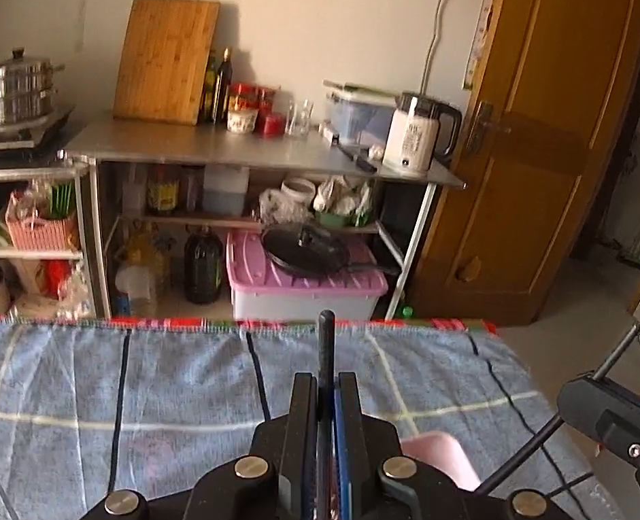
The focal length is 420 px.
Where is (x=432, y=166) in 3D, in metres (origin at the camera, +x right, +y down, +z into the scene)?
(0.366, -0.307, 1.316)

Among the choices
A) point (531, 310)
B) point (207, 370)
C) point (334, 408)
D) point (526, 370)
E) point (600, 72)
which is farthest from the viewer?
point (531, 310)

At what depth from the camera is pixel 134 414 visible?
39.6cm

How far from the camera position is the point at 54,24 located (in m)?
1.082

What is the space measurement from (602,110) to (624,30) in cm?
37.6

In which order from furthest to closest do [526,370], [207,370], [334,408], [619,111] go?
[619,111] > [526,370] > [207,370] > [334,408]

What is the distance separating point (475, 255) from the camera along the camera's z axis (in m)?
1.601

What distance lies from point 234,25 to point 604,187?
2.883 m

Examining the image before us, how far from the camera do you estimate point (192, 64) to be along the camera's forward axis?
4.105 ft

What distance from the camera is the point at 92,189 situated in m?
1.023

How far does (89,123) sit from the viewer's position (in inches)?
48.48

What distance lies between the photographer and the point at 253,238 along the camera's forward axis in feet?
4.911

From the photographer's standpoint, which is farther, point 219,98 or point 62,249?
point 219,98

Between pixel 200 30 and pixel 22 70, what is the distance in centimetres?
59.6

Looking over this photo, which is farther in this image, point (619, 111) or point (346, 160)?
point (619, 111)

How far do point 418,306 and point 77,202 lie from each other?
1.307 meters

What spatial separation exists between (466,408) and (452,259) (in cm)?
115.3

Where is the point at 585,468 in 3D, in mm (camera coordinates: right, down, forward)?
(344, 266, 411)

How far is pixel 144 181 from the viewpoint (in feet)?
4.421

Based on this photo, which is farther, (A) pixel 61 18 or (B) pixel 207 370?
(A) pixel 61 18

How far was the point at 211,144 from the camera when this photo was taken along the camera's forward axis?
1185 millimetres

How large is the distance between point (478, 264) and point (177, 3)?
150.7 centimetres

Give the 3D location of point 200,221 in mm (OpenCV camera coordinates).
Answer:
(-427, -140, 1450)
